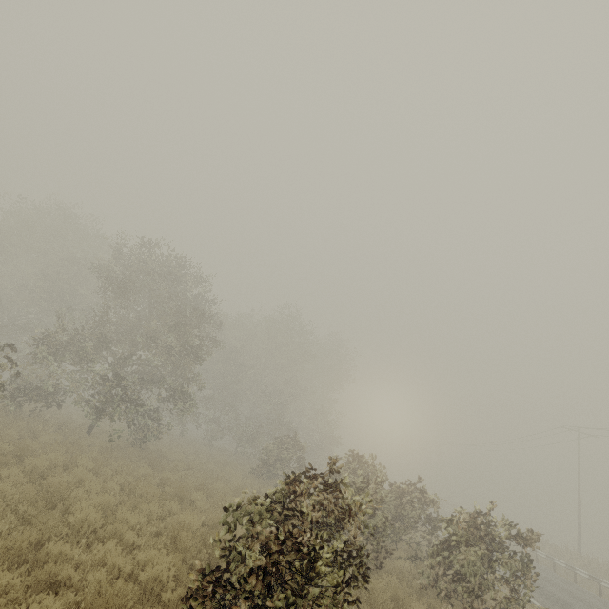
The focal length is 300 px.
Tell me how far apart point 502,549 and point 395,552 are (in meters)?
5.01

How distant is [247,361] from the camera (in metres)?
34.5

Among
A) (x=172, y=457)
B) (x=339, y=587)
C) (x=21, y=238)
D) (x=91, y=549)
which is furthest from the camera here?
(x=21, y=238)

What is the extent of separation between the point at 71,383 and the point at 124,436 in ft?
23.2

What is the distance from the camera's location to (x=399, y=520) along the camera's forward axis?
12.9 metres

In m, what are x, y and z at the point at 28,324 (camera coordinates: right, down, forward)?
(-20.64, 1.53, 22.73)

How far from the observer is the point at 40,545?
5855 mm

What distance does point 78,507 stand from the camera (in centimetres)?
693

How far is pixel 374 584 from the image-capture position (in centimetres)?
748

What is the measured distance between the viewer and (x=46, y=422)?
1634cm

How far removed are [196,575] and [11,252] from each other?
32.2 meters

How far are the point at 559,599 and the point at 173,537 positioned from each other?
16838mm

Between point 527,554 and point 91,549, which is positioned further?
point 527,554

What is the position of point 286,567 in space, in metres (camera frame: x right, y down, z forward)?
(-0.21, 3.11, 3.60)

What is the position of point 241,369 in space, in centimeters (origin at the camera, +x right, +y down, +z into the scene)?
(-625, 644, 3009)

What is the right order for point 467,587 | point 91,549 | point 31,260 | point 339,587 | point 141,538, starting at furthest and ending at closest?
point 31,260 → point 467,587 → point 141,538 → point 91,549 → point 339,587

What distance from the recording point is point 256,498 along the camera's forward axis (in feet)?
17.8

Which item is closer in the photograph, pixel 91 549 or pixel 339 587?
pixel 339 587

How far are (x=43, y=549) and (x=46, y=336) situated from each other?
45.8 ft

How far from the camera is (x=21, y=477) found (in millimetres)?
7941

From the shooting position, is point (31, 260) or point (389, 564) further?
point (31, 260)

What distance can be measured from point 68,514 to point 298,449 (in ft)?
53.3
